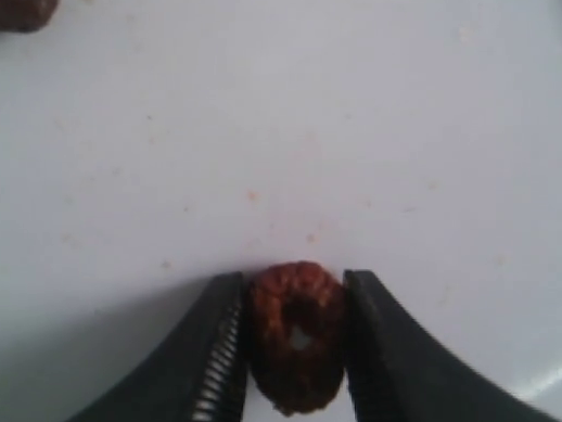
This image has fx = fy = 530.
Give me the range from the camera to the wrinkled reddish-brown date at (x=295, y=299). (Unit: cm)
About 10.6 cm from the camera.
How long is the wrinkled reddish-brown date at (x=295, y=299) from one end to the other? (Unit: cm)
Somewhere around 2.8 cm.
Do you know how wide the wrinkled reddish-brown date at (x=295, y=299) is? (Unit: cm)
I'd say 1.9 cm.
